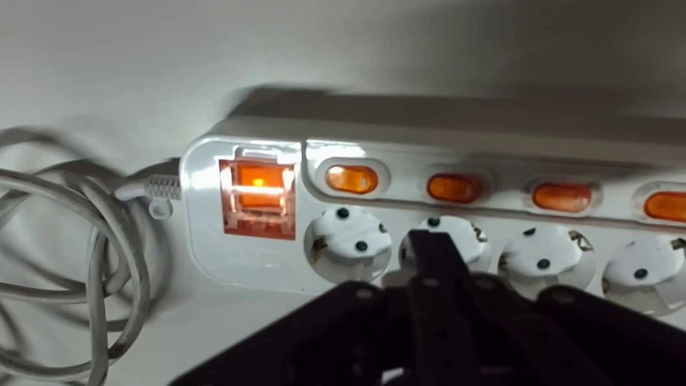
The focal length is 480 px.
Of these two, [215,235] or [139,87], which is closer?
[215,235]

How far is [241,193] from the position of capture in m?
0.206

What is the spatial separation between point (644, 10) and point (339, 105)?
0.131 metres

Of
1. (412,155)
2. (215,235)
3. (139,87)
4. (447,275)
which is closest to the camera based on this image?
(447,275)

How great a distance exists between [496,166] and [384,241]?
6.0cm

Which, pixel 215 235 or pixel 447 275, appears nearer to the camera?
pixel 447 275

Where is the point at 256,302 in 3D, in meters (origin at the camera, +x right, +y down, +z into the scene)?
(-0.050, 0.063, 0.274)

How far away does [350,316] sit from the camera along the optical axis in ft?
0.361

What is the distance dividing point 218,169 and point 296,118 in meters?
0.049

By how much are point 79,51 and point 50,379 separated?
0.184 metres

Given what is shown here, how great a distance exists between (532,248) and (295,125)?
0.118 metres

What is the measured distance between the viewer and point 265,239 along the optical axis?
0.213 metres

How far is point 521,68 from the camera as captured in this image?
0.210 meters

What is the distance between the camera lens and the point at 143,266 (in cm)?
24.7

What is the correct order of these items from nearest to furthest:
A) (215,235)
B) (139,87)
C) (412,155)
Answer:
(412,155)
(215,235)
(139,87)

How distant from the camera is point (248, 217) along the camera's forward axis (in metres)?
0.211

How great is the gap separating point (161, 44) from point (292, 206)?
3.96 inches

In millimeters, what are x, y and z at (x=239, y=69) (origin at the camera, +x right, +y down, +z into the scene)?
(-49, -58, 226)

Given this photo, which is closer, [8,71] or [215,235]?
[215,235]

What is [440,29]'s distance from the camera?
208 mm

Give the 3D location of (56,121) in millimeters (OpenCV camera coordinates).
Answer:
(-148, -37, 249)

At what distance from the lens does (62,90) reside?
24.2cm

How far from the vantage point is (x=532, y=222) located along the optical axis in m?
0.193
